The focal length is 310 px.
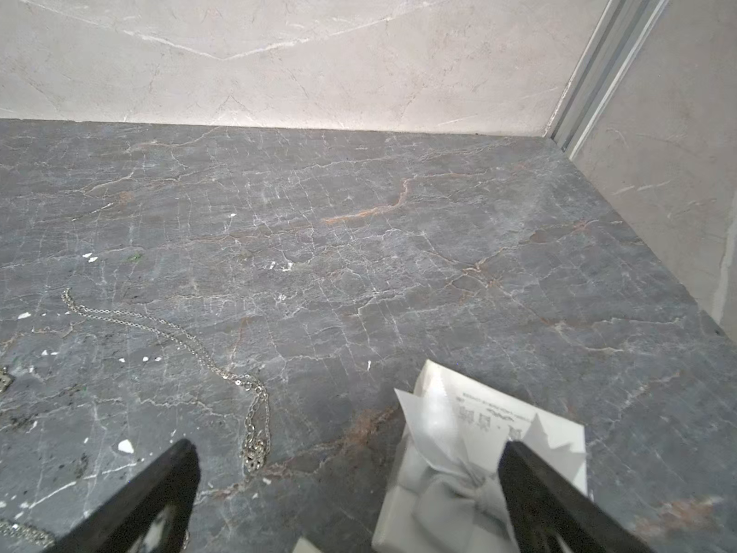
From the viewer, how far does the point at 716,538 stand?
0.16 metres

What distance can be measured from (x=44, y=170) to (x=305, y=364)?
318 mm

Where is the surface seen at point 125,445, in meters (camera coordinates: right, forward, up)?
(-0.124, 0.152, -0.081)

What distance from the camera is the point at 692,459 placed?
0.18m

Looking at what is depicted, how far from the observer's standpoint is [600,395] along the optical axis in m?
0.20

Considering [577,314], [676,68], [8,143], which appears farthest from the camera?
[676,68]

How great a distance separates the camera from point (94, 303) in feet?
0.66

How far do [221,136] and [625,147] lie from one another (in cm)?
48.1

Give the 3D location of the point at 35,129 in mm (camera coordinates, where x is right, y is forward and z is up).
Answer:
(-366, 322, 151)

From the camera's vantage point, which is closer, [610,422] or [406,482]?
[406,482]

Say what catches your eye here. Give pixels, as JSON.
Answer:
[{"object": "necklace", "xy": [195, 354]}]

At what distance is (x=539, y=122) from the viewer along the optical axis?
426 mm

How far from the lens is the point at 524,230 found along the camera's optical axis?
291mm

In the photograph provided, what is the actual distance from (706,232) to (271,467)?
0.43 metres

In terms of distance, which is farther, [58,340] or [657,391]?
[657,391]

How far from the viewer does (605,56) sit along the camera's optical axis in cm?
37.6

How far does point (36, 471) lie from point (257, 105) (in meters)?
0.37

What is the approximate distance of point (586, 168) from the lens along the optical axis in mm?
407
